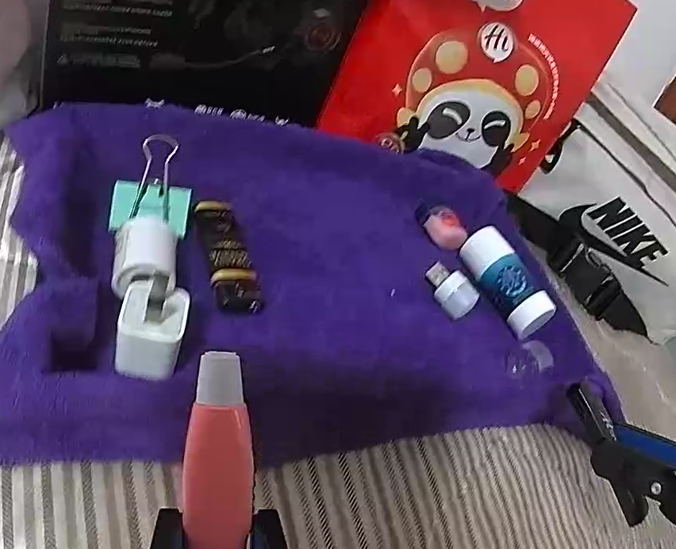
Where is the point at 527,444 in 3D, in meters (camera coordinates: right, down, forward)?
(0.120, 0.094, 0.270)

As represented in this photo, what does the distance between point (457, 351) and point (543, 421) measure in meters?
0.07

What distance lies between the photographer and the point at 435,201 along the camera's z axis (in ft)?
1.28

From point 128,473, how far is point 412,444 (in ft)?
0.45

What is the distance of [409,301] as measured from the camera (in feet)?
0.98

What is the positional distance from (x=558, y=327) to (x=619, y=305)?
173 millimetres

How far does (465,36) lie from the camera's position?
1.125 feet

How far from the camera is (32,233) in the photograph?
0.17 meters

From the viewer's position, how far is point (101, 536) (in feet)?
0.46

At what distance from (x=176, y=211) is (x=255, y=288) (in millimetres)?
63

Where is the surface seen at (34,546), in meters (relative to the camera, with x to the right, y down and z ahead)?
(-0.104, 0.092, 0.125)

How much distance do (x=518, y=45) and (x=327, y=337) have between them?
0.30m

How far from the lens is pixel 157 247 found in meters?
0.21

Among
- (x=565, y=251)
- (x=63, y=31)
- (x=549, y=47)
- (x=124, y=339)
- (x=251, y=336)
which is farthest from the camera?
(x=565, y=251)

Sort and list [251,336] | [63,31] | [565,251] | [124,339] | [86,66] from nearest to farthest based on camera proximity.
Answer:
[124,339]
[251,336]
[63,31]
[86,66]
[565,251]

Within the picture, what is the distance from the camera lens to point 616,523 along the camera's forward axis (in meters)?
0.27

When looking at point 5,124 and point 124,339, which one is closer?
point 124,339

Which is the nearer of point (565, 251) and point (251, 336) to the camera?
point (251, 336)

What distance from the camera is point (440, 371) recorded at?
0.27 m

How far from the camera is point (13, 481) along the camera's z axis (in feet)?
0.45

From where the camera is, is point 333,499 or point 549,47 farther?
point 549,47

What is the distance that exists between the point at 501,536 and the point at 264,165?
269mm

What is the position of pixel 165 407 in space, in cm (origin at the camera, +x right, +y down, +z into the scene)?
(-5.8, 4.5, 15.3)
